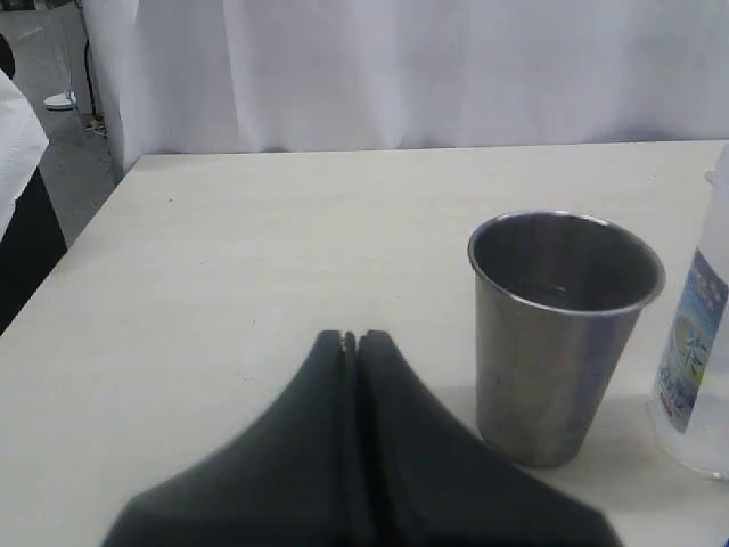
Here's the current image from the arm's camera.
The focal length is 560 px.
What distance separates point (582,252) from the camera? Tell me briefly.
The camera is 30.4 centimeters from point (582,252).
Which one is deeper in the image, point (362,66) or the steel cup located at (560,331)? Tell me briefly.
That would be point (362,66).
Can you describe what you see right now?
I see a pale tabletop with a metal cup and a clear bottle with a blue label on the right, my dark gripper in front, and a white sheet-like backdrop behind.
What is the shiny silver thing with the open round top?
A metal cup.
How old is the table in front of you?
I can't tell its age from the picture.
